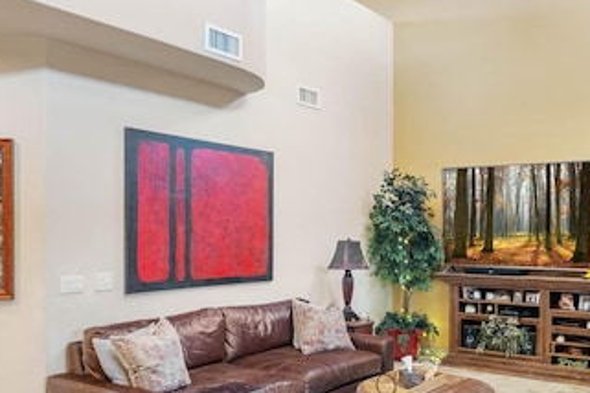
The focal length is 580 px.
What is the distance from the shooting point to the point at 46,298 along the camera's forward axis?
423cm

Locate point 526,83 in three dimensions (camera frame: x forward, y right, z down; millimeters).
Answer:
(6401, 2655, -1300)

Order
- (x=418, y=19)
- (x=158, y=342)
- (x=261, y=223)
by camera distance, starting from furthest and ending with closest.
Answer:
(x=418, y=19) > (x=261, y=223) > (x=158, y=342)

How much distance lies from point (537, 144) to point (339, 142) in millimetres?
2257

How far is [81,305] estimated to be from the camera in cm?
443

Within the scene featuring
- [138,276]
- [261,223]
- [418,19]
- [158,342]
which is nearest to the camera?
[158,342]

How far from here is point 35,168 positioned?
429 cm

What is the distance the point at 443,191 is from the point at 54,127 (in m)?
4.31

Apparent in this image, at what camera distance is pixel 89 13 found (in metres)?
3.84

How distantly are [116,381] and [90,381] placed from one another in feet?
0.60

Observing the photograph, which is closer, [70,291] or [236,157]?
[70,291]

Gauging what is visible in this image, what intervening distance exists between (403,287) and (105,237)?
353 centimetres

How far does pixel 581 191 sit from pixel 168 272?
13.8ft

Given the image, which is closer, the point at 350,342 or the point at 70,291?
the point at 70,291

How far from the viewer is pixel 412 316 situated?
21.5 ft

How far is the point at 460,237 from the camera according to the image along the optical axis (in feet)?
21.9

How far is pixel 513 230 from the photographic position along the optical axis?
6262 millimetres

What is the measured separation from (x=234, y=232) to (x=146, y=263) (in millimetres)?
937

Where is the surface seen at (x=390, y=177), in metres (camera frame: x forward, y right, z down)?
(7.01, 1.18, -0.23)

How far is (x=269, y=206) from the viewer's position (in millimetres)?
5826

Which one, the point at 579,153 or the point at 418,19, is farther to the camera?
the point at 418,19

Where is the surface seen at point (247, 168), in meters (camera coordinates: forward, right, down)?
(5.64, -0.41, -0.25)

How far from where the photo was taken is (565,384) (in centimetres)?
534
